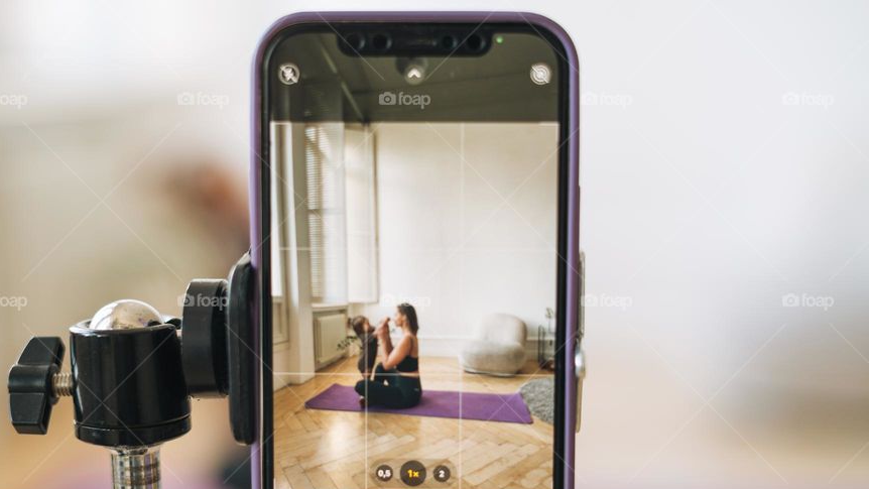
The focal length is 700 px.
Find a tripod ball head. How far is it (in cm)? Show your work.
Pixel: (143, 367)
Edges: (10, 407), (252, 333)
Size in pixels = sqrt((252 - 10)**2 + (407 - 333)**2) = 253 px
Real size ~ 6.0 cm
Distance = focal length * real size / size in pixels = 700 * 6.0 / 253 = 16.6 cm
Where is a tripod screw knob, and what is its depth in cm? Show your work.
Pixel: (36, 384)
Edges: (25, 434), (48, 336)
Size in pixels = sqrt((48 - 25)**2 + (434 - 336)**2) = 101 px
Real size ~ 2.4 cm
Distance = focal length * real size / size in pixels = 700 * 2.4 / 101 = 16.6 cm
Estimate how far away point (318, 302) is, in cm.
19.1
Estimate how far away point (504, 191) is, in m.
0.188
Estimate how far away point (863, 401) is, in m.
0.239
